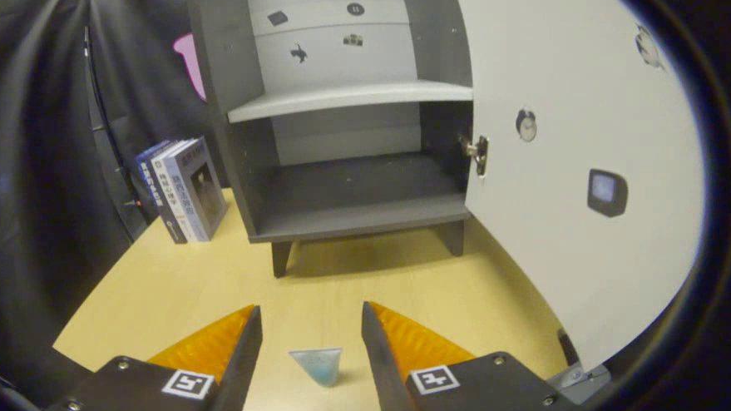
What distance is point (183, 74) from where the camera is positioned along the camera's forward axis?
1.580ft

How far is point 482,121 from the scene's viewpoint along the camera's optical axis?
318 mm

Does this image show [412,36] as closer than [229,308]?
No

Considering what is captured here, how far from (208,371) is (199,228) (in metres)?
0.564

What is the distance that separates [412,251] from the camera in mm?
489

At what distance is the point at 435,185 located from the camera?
0.474m

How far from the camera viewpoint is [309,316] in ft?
1.209

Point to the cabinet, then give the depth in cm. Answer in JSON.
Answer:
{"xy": [348, 60], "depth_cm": 49.9}

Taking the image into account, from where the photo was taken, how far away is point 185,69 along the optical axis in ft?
1.564

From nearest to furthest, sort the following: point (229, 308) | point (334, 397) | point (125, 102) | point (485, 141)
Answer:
point (334, 397) < point (485, 141) < point (229, 308) < point (125, 102)

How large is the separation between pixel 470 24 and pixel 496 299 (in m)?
0.442

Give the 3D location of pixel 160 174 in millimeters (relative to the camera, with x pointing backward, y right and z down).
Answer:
(-441, -416, -75)

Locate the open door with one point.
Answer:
(573, 143)

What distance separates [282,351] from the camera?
12.16 inches

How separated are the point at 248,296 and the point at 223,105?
345mm

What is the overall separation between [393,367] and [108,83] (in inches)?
34.47

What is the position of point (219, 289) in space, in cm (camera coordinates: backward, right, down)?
(-41.5, -25.5, 17.7)

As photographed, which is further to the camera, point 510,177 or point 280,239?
point 280,239

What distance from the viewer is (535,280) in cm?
24.4
